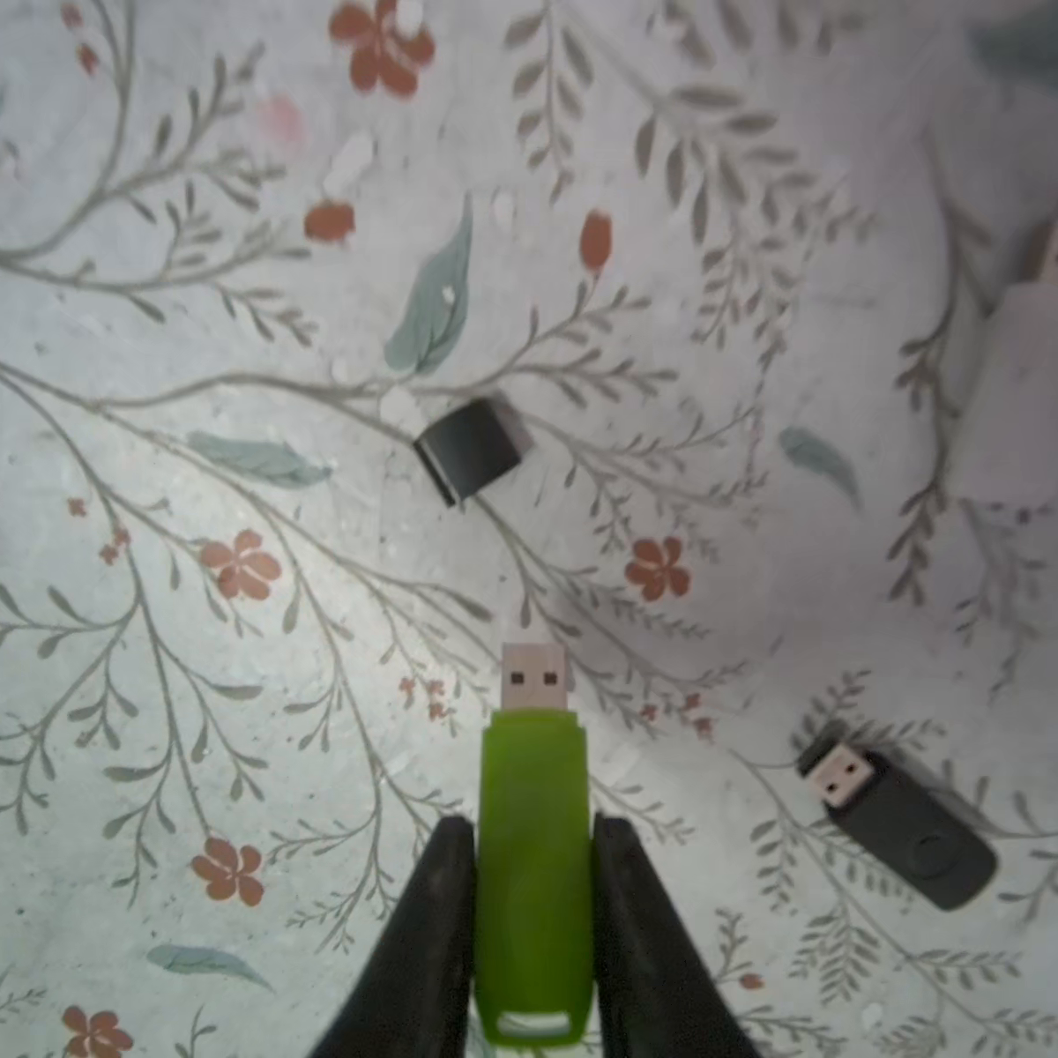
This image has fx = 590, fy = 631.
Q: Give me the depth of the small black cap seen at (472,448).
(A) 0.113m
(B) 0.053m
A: A
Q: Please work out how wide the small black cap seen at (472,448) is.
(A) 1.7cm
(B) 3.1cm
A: A
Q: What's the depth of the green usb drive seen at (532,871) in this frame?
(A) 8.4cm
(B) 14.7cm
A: A
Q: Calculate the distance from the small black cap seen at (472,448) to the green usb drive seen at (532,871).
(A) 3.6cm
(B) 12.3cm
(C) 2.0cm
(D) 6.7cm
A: D
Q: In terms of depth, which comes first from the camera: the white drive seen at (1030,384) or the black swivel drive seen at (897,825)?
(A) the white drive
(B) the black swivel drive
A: A
